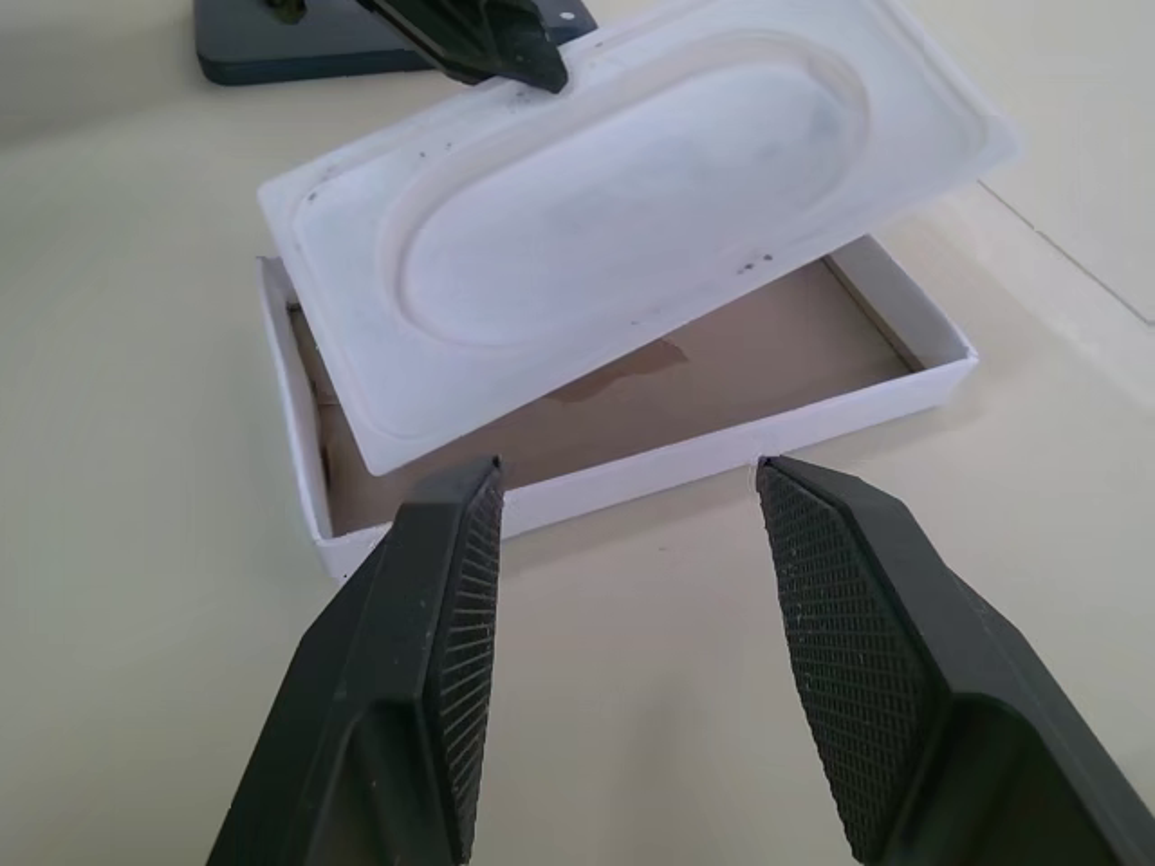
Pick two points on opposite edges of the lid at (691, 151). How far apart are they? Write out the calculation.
Physical size ≈ 16.8 cm
Endpoints: (314, 334), (927, 38)
Size in pixels = √((927 - 314)² + (334 - 38)²) = 681 px
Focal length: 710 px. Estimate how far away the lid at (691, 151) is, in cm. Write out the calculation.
Depth = focal length × physical size / size in pixels = 710 × 16.8 / 681 = 17.5 cm
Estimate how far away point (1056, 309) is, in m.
0.230
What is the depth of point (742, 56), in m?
0.188
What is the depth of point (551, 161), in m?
0.188
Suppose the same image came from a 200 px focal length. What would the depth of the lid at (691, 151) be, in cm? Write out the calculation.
Depth = focal length × physical size / size in pixels = 200 × 16.8 / 681 = 4.9 cm
